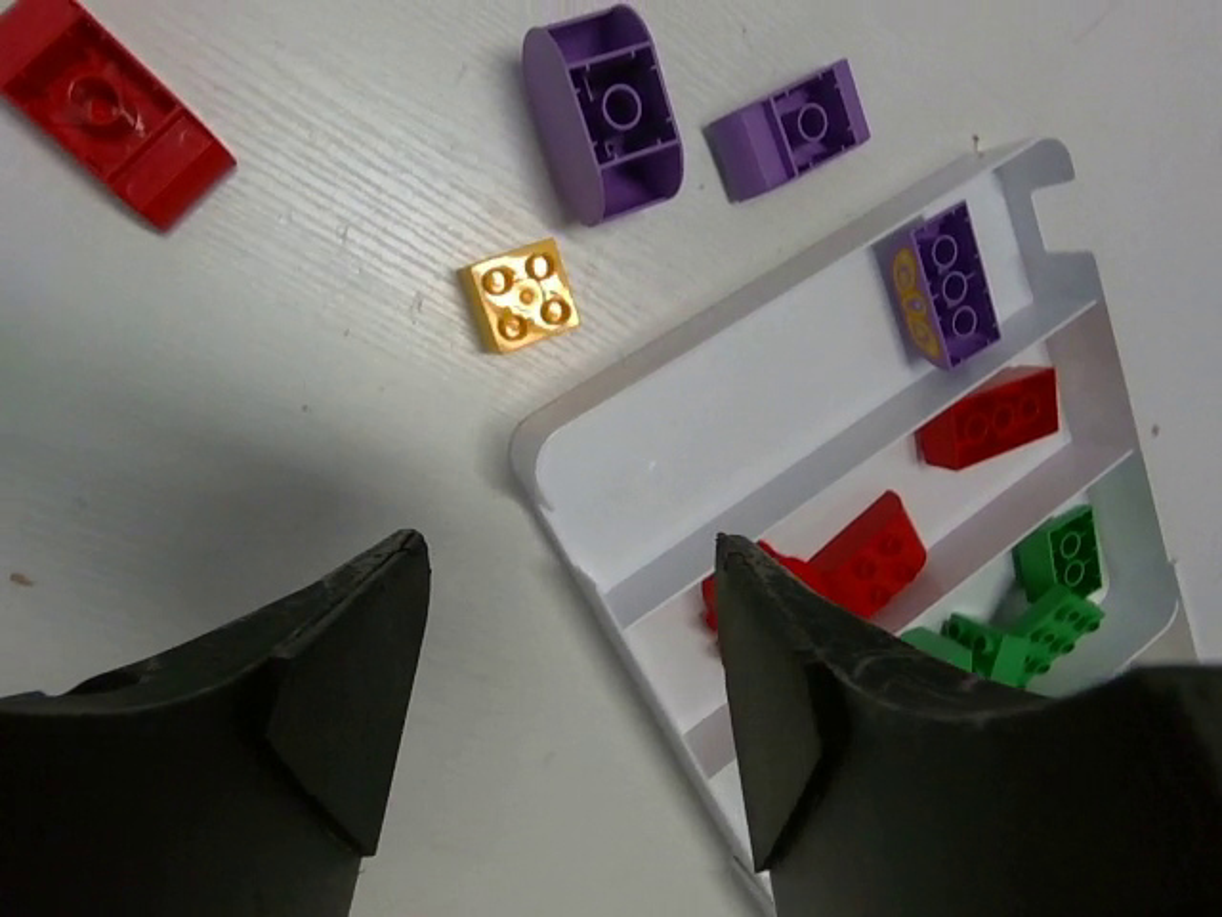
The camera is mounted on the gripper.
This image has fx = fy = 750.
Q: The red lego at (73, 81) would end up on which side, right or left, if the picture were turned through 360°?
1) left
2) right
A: 1
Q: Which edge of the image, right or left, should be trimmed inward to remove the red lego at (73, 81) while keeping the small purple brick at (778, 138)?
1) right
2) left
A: 2
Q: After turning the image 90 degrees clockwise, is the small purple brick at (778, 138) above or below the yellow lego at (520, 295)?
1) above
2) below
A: 2
